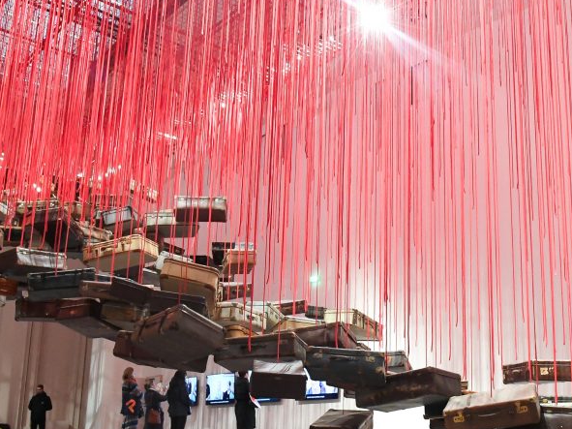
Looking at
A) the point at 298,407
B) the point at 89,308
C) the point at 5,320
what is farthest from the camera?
the point at 5,320

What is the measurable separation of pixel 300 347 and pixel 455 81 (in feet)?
15.5

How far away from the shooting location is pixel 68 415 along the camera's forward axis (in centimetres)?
1390

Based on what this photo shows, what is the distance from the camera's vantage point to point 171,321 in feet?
15.9

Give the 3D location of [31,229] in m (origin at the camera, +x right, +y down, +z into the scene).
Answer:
(-2.22, 0.13, 6.44)

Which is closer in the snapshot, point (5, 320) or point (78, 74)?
point (78, 74)

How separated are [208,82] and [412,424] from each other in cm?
493

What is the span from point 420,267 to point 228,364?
4088mm

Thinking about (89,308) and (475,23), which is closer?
(89,308)

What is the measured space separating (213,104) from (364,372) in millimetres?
3162

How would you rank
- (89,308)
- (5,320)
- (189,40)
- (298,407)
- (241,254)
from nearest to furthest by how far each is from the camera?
(189,40)
(89,308)
(241,254)
(298,407)
(5,320)

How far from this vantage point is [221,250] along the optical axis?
285 inches

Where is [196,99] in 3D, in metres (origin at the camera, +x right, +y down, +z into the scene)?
(-0.80, -1.04, 6.71)

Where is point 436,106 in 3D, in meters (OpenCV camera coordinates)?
(1.75, -1.26, 8.65)

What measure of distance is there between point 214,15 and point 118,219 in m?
2.20

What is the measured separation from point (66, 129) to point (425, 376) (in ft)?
14.8

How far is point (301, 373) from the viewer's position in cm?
552

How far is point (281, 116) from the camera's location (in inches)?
195

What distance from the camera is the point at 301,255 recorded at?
1053 centimetres

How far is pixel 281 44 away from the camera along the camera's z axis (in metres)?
4.21

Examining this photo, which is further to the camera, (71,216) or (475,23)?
(475,23)

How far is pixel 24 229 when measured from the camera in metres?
6.60

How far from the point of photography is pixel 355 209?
9.47 metres
